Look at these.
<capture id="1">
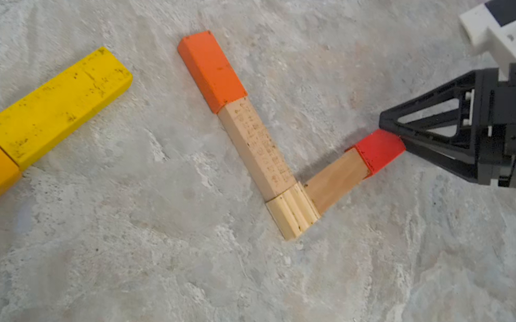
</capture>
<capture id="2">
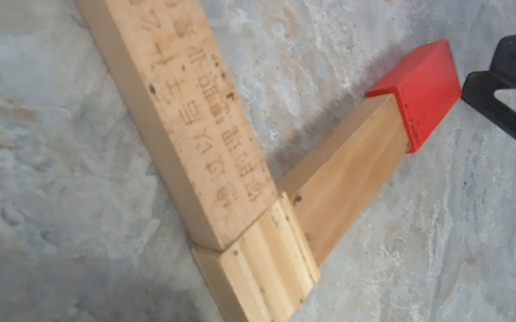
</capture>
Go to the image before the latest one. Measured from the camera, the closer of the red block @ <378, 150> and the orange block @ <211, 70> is the orange block.
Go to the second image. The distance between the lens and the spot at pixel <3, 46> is 6.8 cm.
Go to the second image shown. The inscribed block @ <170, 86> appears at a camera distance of 7.9 cm.
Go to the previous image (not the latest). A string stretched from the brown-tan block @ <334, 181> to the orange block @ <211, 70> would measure 13.0 cm.
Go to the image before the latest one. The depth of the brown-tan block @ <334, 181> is 29.6 cm.
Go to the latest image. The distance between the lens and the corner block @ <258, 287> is 9.7 cm.
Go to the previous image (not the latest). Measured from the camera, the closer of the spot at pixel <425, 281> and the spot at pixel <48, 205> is the spot at pixel <48, 205>.
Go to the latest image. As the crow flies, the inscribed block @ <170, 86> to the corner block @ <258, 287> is 5.5 cm.
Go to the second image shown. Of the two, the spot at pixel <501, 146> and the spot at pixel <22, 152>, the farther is the spot at pixel <501, 146>.
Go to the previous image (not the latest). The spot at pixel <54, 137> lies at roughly 19.0 cm from the camera.
